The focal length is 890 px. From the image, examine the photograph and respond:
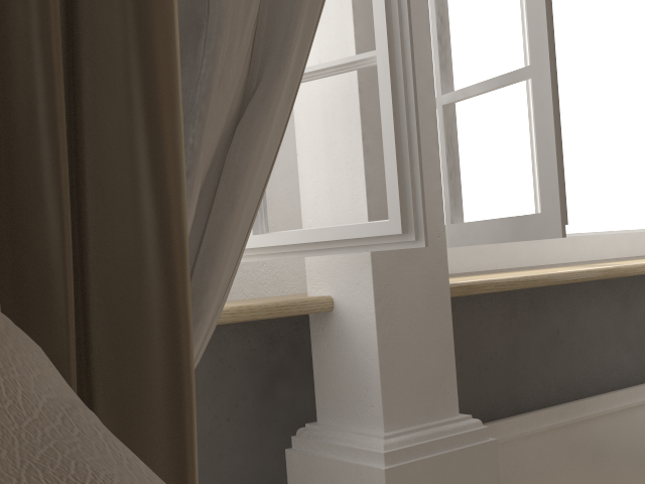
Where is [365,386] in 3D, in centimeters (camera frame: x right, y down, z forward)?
(8, 27, 167)

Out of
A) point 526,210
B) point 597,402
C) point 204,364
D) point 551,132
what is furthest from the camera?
point 526,210

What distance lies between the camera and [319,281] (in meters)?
1.76

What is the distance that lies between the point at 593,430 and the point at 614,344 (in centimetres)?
37

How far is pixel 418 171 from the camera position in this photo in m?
1.46

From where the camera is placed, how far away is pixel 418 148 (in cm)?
146

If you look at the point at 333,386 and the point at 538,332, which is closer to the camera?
the point at 333,386

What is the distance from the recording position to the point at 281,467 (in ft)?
6.32

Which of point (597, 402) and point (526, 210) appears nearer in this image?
point (597, 402)

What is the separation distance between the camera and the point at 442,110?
6.46 ft

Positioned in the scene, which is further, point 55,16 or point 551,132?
point 551,132

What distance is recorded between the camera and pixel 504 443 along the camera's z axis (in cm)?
221

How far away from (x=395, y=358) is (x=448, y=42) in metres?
0.75

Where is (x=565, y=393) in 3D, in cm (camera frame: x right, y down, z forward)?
(70, 43, 255)

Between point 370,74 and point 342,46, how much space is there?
0.07 m

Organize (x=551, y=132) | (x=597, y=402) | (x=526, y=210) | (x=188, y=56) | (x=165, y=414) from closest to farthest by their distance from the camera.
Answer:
1. (x=165, y=414)
2. (x=188, y=56)
3. (x=551, y=132)
4. (x=597, y=402)
5. (x=526, y=210)

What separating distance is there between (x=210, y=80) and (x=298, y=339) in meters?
1.05

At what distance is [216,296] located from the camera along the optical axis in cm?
100

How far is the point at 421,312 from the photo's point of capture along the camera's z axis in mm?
1713

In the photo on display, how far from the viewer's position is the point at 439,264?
1.75 metres

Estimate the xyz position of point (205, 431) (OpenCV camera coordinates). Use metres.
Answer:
(-0.24, 0.39, 1.82)

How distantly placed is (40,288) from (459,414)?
1094 mm

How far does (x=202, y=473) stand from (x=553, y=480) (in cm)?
101
